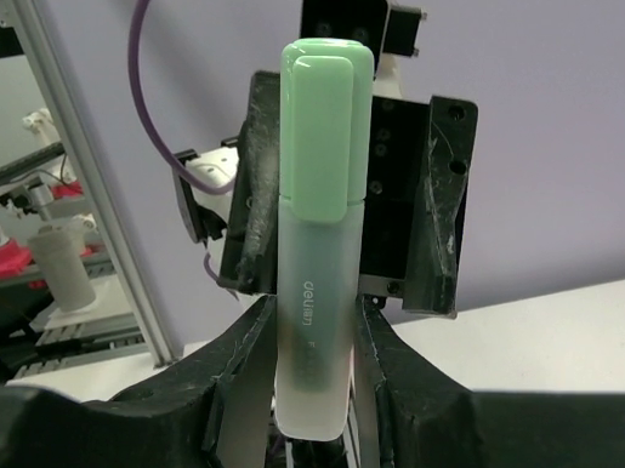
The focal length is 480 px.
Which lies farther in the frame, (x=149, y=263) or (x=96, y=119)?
(x=149, y=263)

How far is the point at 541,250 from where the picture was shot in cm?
84.8

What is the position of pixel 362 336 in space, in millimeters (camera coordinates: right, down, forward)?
(11, 24, 108)

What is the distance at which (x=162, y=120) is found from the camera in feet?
2.32

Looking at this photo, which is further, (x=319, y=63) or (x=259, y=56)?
(x=259, y=56)

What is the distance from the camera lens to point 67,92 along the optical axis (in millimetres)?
665

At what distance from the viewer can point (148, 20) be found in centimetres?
65.1

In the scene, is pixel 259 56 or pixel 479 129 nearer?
pixel 259 56

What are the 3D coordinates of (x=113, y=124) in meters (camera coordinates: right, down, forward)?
(-0.288, -0.159, 0.704)

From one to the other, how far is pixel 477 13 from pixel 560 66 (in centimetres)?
16.2

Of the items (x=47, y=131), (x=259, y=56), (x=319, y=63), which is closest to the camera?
(x=319, y=63)

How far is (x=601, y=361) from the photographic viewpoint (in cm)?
66.6

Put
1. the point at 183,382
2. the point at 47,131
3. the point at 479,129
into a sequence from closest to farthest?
the point at 183,382
the point at 479,129
the point at 47,131

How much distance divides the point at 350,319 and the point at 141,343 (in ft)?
2.90

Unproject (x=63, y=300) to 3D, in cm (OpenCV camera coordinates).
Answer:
(-55.3, 14.8, 107.4)

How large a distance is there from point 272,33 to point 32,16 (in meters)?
0.31

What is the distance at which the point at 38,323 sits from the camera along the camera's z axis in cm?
147.3

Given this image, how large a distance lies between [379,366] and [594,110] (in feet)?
2.71

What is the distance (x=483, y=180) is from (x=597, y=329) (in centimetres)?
29.9

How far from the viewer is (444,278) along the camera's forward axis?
0.486 feet

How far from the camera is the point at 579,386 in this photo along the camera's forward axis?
2.090ft

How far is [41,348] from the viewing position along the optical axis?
0.98 metres

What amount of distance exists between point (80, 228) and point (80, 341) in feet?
0.95
